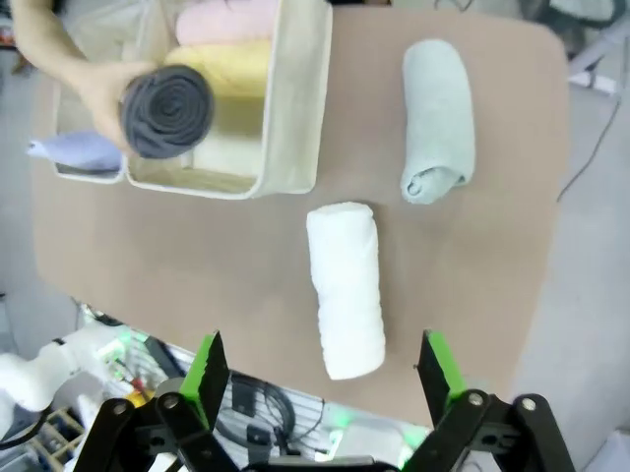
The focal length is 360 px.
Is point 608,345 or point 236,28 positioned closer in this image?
point 236,28

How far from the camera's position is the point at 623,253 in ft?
3.45

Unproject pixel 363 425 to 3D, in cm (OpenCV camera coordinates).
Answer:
(9.8, 36.9, 66.7)

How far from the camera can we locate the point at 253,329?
0.57 metres

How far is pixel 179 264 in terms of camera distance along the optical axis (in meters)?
0.60

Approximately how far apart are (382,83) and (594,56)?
0.90 metres

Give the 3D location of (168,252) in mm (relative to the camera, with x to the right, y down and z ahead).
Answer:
(-263, 12, 603)

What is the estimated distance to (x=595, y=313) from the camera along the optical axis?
3.702 feet

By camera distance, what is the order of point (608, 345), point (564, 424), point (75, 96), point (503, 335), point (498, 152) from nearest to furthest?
point (498, 152) → point (503, 335) → point (75, 96) → point (608, 345) → point (564, 424)

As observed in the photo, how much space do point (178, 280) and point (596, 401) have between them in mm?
1756

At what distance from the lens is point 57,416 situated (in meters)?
2.52

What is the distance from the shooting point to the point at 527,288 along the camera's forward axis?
0.41m

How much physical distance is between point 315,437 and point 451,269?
0.53 m

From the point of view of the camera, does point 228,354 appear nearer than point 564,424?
Yes

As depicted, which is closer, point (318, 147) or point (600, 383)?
point (318, 147)

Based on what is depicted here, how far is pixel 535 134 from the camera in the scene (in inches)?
14.66

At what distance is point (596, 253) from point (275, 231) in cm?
129.6

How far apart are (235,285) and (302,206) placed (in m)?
0.17

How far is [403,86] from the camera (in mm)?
418

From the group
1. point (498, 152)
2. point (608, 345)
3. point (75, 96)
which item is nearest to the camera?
point (498, 152)

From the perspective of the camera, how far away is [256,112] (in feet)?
1.60

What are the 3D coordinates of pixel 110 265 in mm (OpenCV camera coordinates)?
(-437, 44, 675)

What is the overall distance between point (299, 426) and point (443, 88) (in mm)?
738
